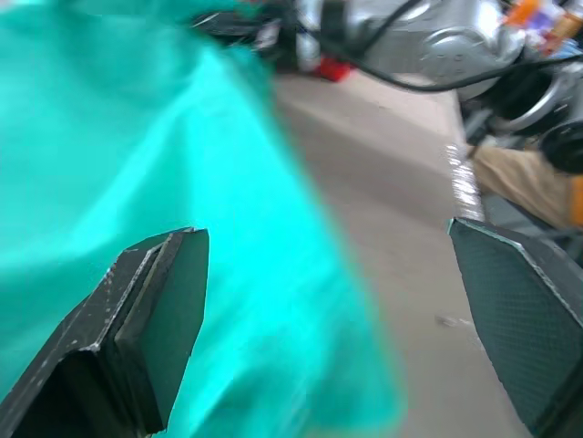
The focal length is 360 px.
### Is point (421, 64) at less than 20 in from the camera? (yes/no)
yes

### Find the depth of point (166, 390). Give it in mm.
67

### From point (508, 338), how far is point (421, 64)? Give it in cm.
24.9

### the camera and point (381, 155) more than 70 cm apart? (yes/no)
no

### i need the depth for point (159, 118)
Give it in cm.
18.7

